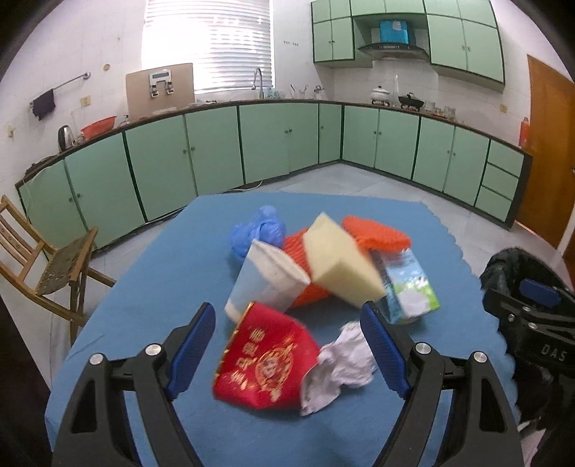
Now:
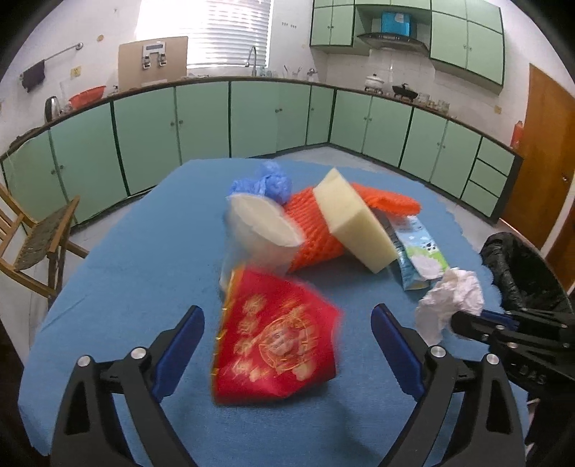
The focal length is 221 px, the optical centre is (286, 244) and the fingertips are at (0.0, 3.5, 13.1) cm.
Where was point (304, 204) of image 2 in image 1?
[297, 248]
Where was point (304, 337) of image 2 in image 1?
[288, 369]
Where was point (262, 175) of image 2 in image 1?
[258, 220]
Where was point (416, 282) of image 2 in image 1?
[401, 319]
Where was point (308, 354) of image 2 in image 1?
[285, 383]
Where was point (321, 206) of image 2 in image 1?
[309, 252]
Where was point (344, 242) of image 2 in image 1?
[328, 287]
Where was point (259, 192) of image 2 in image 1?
[254, 240]
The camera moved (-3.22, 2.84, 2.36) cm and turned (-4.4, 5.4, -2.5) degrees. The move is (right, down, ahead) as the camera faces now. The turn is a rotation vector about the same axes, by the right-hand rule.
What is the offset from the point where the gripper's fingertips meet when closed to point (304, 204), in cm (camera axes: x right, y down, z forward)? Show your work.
In image 1: (297, 248)
Lens distortion: small
With the camera's turn undone = (297, 248) rotated by (4.4, -5.4, 2.5) degrees = (276, 231)
Disparity in x = 276 - 304 = -28 px
Pixels from centre = 276 - 286 = -10 px
Depth = (focal length · move right - pixels from centre · move ahead) / disparity = (221 · (-3.22) - (-10) · 2.36) / (-28) = (-711.62 - (-23.6)) / (-28) = -688.02 / (-28) = 24.6 cm
Right of the camera = (x - centre x) · depth / focal length = (304 - 286) · 24.6 / 221 = 2.0 cm
Down from the camera = (y - centre y) · depth / focal length = (204 - 244) · 24.6 / 221 = -4.5 cm
From the fingertips = (right, down, depth) - fingertips = (2.0, -4.5, 24.6) - (0.0, 3.5, 13.1) = (2.0, -8.0, 11.5) cm
Would closing now pinch that exact spot? no
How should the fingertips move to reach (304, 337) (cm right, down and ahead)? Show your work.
In image 1: (288, 369)
Lens distortion: too large to triangulate
Depth by eye ≈ 11.5 cm
Right of the camera ≈ 1.0 cm
Down from the camera ≈ 5.1 cm
From the fingertips = (right, down, depth) - fingertips = (1.0, 5.1, 11.5) - (0.0, 3.5, 13.1) = (1.0, 1.6, -1.6) cm
Would closing now pinch that exact spot? maybe
